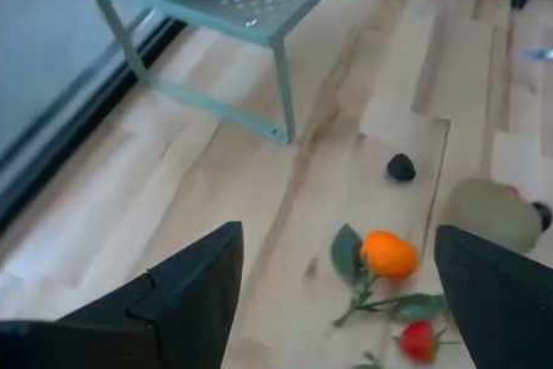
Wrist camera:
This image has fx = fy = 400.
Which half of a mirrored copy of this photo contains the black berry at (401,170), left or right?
Left.
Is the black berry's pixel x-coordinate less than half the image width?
No.
